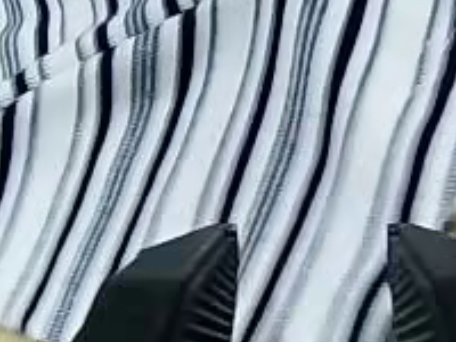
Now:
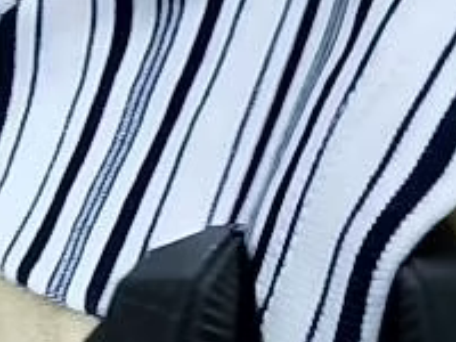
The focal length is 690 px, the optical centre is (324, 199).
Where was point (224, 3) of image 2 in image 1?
[186, 99]
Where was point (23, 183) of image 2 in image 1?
[21, 247]
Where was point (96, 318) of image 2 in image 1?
out of view
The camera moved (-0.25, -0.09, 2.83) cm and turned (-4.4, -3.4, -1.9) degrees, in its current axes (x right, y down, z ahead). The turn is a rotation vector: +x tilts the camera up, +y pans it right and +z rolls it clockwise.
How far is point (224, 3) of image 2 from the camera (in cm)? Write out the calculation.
Same point in image 1: (186, 99)
Lens distortion: small
Corrected for the turn = (186, 99) rotated by (4.4, 3.4, 1.9) degrees = (231, 42)
Parallax in y = 42 − 3 = 39 px
Pixels from centre = 42 − 199 = -157 px
Depth = (focal length × move down − pixels from centre × move ahead) ÷ parallax = (690 × (-0.09) − (-157) × 2.83) ÷ 39 = (-62.1 − (-444.31)) ÷ 39 = 382.21 ÷ 39 = 9.8 cm
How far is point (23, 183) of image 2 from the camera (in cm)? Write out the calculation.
Same point in image 1: (21, 247)
Lens distortion: small
Corrected for the turn = (21, 247) rotated by (4.4, 3.4, 1.9) degrees = (69, 184)
Parallax in x = 69 − 23 = 46 px
Pixels from centre = 69 − 324 = -255 px
Depth = (focal length × move right − pixels from centre × move ahead) ÷ parallax = (690 × (-0.25) − (-255) × 2.83) ÷ 46 = (-172.5 − (-721.65)) ÷ 46 = 549.15 ÷ 46 = 11.9 cm
